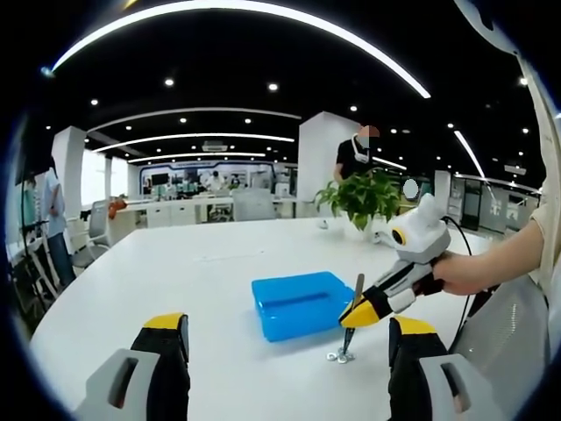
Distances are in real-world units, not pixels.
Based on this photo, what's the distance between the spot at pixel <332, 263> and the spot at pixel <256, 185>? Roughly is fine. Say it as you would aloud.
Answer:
Four hundred seventy-three centimetres
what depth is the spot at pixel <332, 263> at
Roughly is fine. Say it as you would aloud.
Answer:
Fifty-five centimetres
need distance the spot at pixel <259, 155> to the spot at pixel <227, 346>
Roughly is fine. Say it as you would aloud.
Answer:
Five hundred twenty-seven centimetres
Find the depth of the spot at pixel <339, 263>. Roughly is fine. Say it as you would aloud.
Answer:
Fifty-six centimetres
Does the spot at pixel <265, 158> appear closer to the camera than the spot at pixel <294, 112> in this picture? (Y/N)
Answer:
N
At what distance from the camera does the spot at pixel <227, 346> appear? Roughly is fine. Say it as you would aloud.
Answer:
Twenty-two centimetres
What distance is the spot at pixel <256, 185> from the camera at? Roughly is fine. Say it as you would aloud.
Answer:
Four hundred ninety-seven centimetres
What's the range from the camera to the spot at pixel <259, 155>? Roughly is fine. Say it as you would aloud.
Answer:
Four hundred ninety-three centimetres
